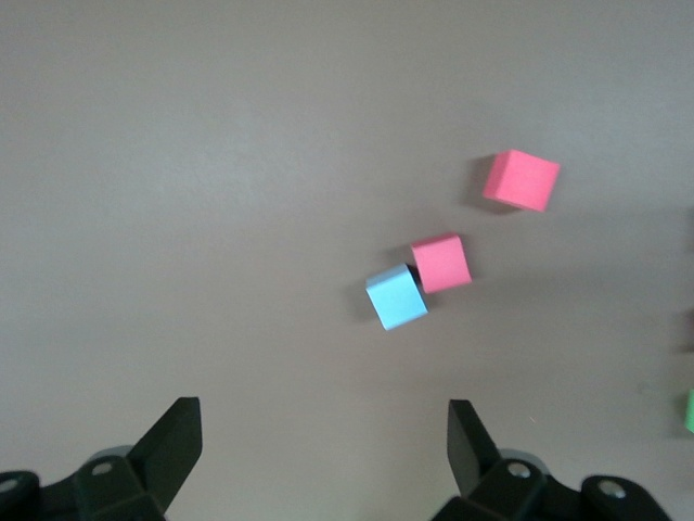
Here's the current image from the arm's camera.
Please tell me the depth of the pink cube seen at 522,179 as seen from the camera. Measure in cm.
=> It's 50.9 centimetres away.
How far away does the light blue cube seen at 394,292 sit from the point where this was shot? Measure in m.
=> Roughly 0.540 metres.
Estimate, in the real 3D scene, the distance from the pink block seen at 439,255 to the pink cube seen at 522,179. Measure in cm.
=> 13.5 centimetres
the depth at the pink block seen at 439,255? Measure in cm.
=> 53.0 centimetres, roughly.
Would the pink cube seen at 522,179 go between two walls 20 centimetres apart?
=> yes
